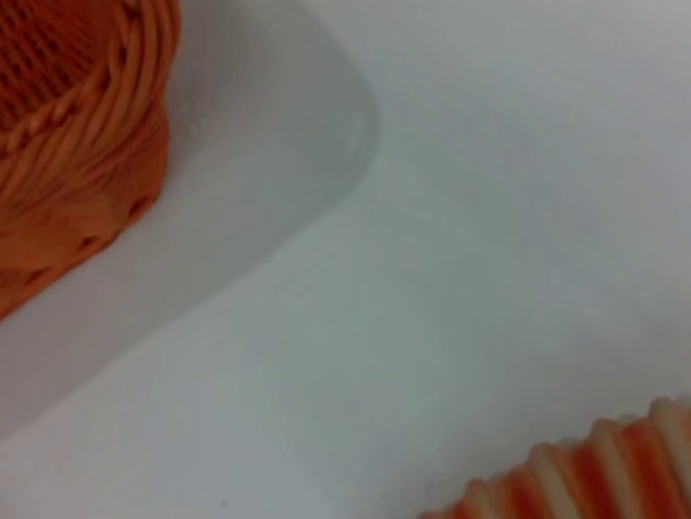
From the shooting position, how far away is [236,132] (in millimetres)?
306

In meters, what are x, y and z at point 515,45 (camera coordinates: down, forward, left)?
(-0.079, 0.299, -0.063)

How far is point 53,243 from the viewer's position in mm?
262

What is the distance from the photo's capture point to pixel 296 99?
30.6 cm

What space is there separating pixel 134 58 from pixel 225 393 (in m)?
0.11

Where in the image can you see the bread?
[602,499]

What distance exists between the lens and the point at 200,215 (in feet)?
0.97

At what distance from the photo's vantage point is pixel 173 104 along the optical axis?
31.4cm

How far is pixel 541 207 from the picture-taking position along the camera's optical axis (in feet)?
0.90

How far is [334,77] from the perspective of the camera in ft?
1.01

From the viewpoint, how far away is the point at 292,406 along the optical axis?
10.37 inches

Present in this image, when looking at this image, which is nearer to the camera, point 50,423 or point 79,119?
point 79,119

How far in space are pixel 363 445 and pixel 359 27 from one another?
161 mm

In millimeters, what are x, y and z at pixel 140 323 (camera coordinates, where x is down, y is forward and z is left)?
(23, 283, 73)

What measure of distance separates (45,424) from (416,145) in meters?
0.16

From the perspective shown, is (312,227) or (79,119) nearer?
(79,119)

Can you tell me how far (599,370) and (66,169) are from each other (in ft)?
0.57
